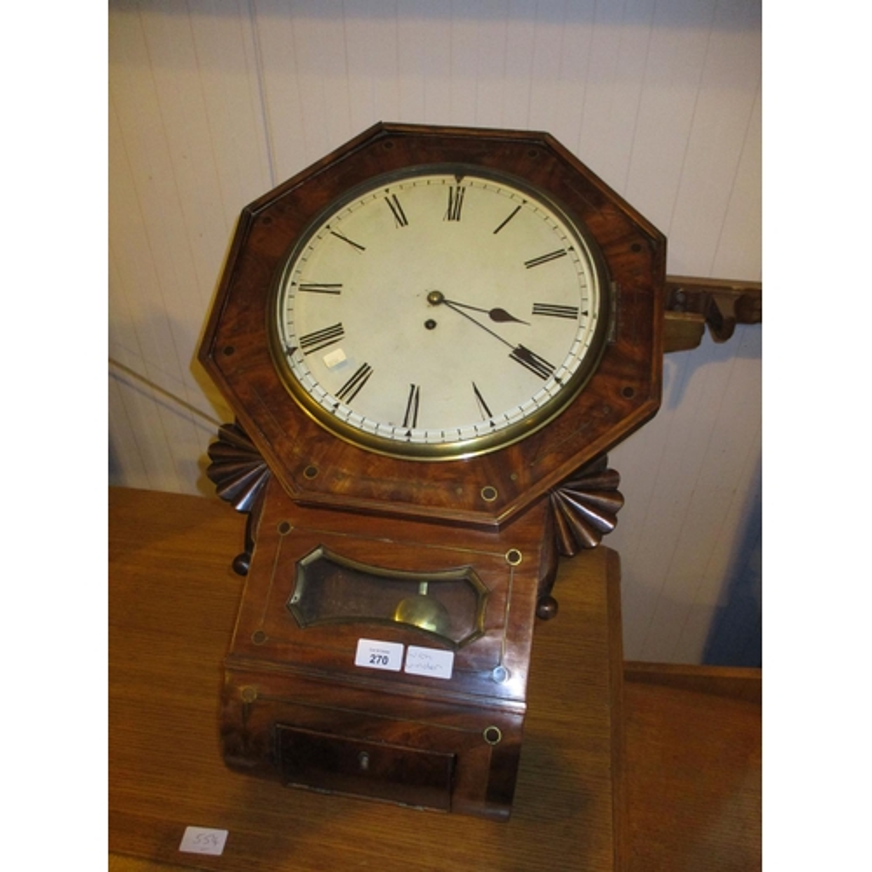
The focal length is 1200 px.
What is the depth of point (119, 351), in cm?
165.0
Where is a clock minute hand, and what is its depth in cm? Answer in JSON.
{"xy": [515, 349], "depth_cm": 114.9}
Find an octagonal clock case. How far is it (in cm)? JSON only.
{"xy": [419, 449], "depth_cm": 112.3}
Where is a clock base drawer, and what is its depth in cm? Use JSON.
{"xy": [365, 768], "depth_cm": 110.0}
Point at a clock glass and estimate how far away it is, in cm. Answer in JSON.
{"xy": [438, 313], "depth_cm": 117.4}
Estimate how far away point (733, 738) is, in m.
1.430
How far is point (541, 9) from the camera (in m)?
1.300
